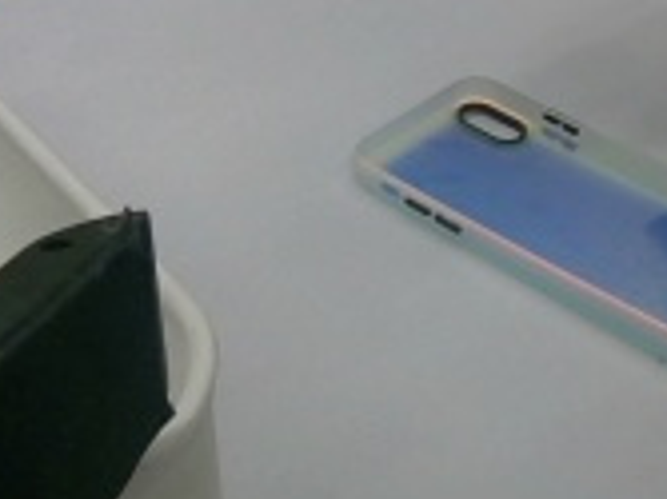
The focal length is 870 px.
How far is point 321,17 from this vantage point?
41.1 centimetres

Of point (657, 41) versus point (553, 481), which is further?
point (657, 41)

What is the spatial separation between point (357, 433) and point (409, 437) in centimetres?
1.3

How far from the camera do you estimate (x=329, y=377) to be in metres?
0.242

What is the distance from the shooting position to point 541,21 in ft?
1.330

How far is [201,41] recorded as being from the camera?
39.4cm

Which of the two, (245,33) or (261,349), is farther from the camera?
(245,33)

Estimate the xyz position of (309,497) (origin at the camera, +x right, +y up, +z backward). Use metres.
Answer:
(-0.005, -0.059, -0.214)

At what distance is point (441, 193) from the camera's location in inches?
11.92

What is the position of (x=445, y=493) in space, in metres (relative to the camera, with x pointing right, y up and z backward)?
(0.028, -0.059, -0.212)

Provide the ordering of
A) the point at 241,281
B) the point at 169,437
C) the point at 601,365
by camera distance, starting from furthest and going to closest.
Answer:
the point at 241,281 → the point at 601,365 → the point at 169,437

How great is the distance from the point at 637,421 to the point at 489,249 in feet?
0.255

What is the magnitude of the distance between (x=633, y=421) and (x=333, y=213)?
121 mm

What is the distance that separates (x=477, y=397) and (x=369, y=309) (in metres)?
0.045

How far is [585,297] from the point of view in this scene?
261mm

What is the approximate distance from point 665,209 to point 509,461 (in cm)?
12.4

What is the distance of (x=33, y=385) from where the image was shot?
0.073 metres

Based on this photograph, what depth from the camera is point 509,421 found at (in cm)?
22.8

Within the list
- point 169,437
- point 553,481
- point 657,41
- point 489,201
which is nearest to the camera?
point 169,437

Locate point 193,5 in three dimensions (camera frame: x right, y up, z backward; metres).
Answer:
(-0.065, 0.117, -0.422)

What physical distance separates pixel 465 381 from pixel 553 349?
0.029 meters

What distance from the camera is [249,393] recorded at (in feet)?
0.783

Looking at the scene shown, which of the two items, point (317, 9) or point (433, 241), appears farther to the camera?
point (317, 9)
